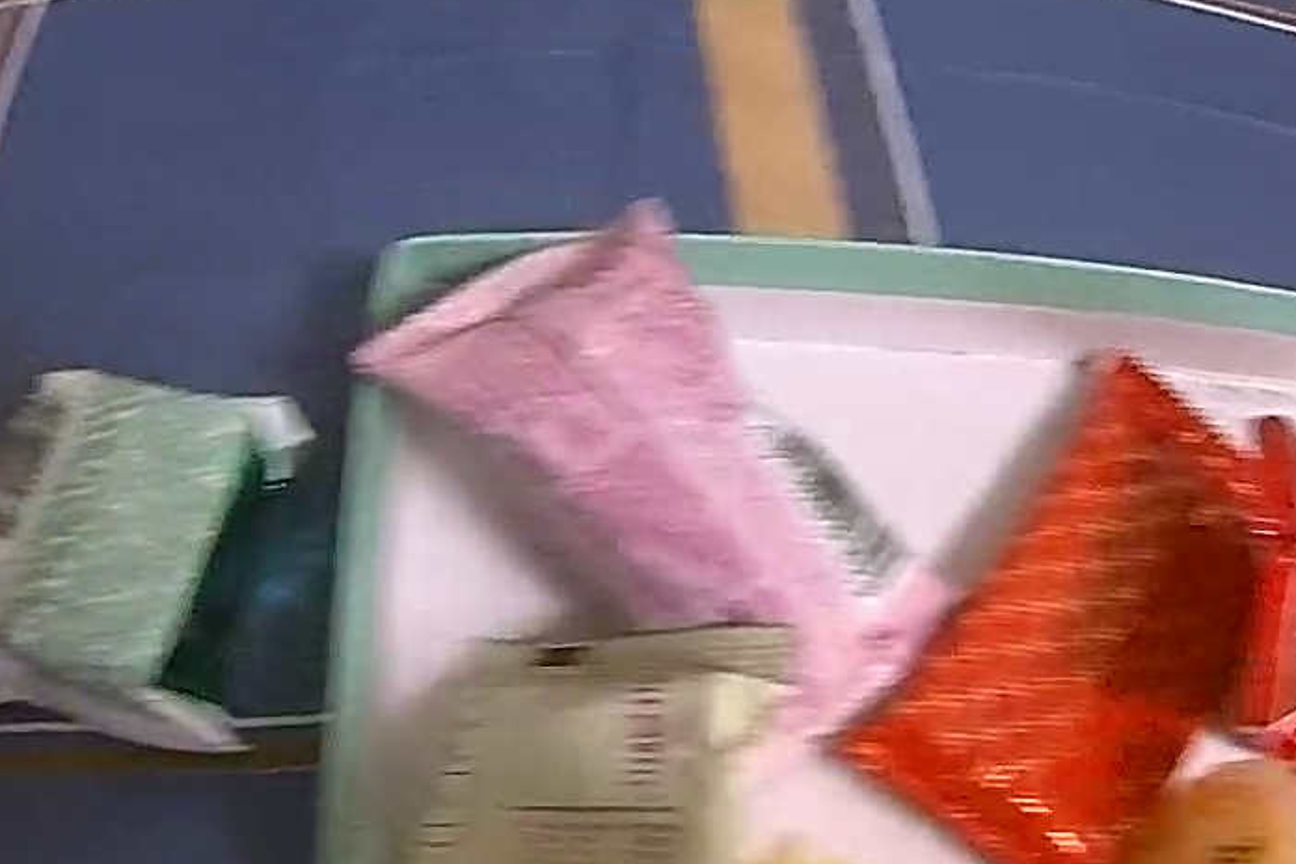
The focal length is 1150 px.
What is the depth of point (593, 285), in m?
0.18
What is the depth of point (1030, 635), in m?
0.19
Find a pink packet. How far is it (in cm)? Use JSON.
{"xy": [578, 358], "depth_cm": 17.9}
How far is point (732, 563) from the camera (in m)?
0.17
